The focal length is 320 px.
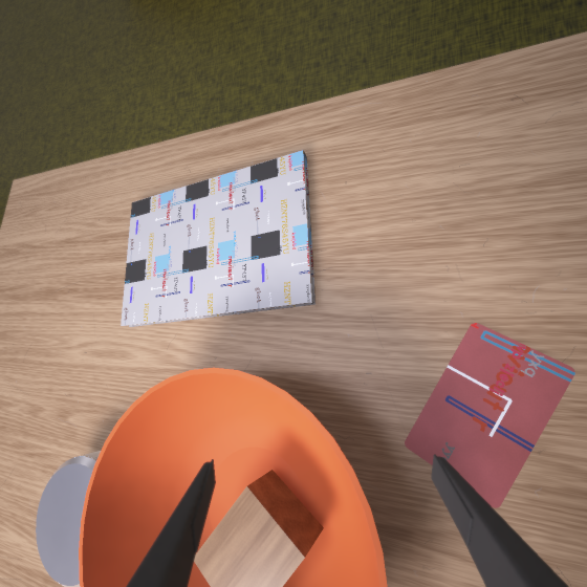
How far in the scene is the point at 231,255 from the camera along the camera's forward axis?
0.853 ft

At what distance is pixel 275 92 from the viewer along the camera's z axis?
1173mm

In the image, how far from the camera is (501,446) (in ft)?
0.574

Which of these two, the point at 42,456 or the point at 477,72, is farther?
the point at 42,456

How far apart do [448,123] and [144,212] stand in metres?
0.270

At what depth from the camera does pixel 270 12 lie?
127.2 centimetres

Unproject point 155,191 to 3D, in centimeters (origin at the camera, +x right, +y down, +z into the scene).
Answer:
(-14.0, -10.3, 32.4)

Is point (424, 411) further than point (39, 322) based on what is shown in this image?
No

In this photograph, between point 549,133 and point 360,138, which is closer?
point 549,133

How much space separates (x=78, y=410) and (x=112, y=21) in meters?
2.244

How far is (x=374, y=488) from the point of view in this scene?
0.637ft

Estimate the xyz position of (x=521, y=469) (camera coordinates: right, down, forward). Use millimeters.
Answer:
(121, 93, 170)

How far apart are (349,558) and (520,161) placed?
254mm

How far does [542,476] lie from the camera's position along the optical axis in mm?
167

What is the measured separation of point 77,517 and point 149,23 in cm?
208.5

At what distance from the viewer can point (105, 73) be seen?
1.632 metres

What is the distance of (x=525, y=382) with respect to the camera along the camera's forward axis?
0.580 feet
